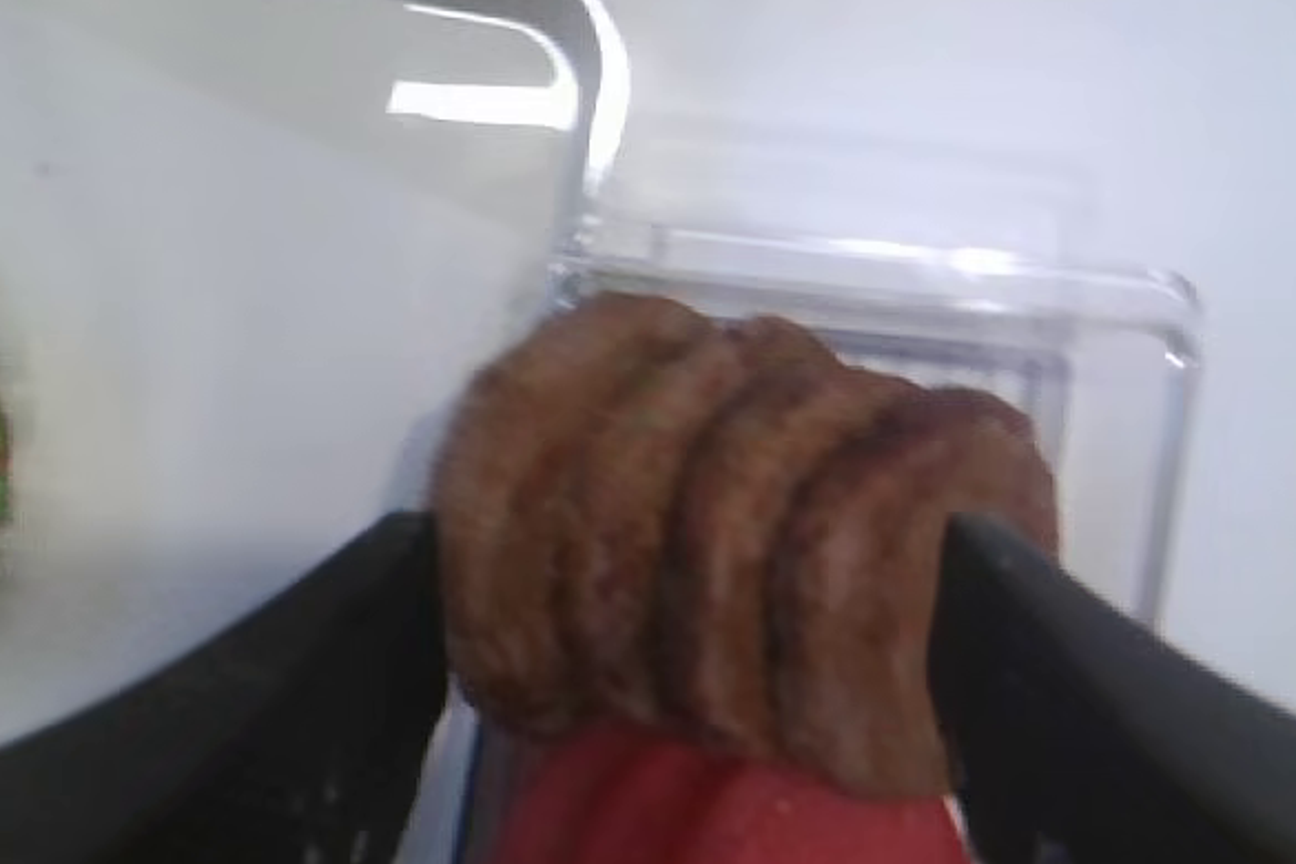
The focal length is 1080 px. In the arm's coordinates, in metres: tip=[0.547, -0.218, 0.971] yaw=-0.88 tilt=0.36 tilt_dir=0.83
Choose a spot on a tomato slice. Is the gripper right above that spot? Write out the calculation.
Tomato slice: at (792, 858)
Spot straight below the gripper: (709, 495)
Offset right in the picture ~ 0.018 m
Offset up in the picture ~ -0.084 m
Picture right, in the arm's axes = (cos(yaw), sin(yaw)) = (cos(-0.88), sin(-0.88)) = (0.637, -0.771)
Picture up, in the arm's axes = (-sin(yaw), cos(yaw)) = (0.771, 0.637)
Move = offset right * picture right + offset up * picture up = 0.018 * (0.637, -0.771) + (-0.084) * (0.771, 0.637) = (-0.053, -0.067) m
Target = tip + move = (0.547, -0.218) + (-0.053, -0.067) = (0.494, -0.285) m
Distance to move = sqrt((-0.053)**2 + (-0.067)**2) = 0.085 m
Lined up (within 0.02 m)? 0.085 >= 0.02, so no
